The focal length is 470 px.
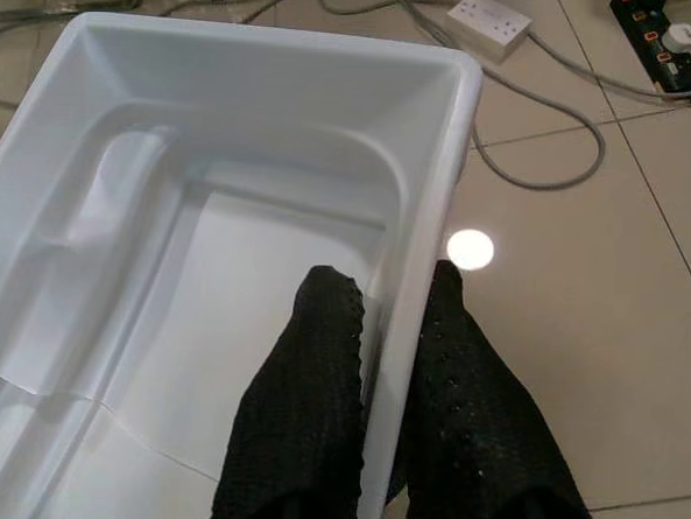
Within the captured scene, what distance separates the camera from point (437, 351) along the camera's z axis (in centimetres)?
6.5

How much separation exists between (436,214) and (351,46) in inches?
1.48

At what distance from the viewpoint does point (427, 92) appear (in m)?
0.090

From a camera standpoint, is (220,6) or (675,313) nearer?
(675,313)

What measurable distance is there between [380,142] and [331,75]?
0.75 inches

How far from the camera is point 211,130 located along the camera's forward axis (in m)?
0.125

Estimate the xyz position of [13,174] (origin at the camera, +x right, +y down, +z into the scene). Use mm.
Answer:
(-83, -21, 115)

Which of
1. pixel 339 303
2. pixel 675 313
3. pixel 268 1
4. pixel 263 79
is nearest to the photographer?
pixel 339 303

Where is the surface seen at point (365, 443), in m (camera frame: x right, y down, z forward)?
(0.003, 0.026, 0.067)

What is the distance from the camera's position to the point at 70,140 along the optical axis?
0.121 m

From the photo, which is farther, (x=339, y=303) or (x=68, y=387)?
(x=68, y=387)

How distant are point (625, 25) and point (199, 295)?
3.306ft

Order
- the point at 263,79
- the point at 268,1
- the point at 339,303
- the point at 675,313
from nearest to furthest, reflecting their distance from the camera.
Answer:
the point at 339,303, the point at 263,79, the point at 675,313, the point at 268,1

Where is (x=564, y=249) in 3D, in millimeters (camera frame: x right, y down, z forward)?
(337, -16, 729)

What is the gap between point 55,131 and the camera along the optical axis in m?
0.118

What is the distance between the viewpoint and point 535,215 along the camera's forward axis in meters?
0.753

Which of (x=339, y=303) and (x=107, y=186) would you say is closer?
(x=339, y=303)

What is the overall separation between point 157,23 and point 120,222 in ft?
0.172

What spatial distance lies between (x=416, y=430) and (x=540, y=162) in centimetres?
80.8

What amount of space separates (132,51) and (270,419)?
9.3 centimetres

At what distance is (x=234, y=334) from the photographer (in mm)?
127

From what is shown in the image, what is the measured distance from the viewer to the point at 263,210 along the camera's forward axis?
0.135 meters

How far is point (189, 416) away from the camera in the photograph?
12.4cm
